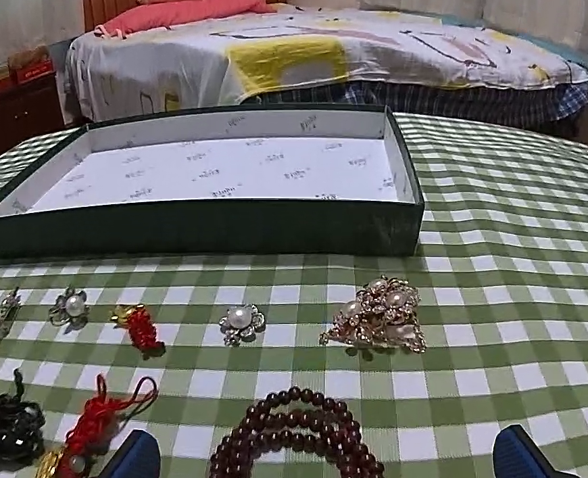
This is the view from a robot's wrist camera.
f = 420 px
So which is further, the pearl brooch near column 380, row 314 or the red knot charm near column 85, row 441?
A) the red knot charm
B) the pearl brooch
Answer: B
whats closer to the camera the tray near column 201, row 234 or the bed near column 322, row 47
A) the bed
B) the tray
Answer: B
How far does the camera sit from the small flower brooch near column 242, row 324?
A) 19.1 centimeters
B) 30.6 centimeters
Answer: A
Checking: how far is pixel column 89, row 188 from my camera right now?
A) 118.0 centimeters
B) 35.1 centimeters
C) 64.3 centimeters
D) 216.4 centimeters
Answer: B
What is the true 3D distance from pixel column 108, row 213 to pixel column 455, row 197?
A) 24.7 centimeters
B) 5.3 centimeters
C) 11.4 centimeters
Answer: A
